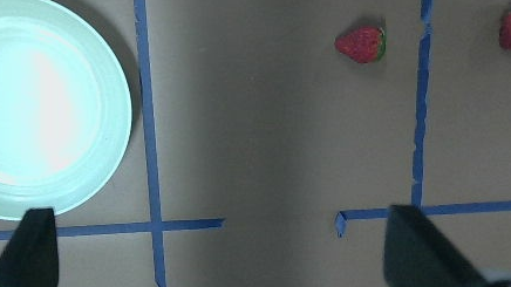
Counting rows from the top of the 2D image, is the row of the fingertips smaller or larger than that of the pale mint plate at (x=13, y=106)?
Larger.
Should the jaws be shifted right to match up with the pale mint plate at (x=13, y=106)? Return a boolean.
False
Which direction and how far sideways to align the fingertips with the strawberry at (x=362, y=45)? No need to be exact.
Right by 5in.
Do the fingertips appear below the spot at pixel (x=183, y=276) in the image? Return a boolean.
False.
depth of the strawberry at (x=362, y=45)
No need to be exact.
Approx. 17in.
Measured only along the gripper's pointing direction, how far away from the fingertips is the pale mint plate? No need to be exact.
Approx. 12in.
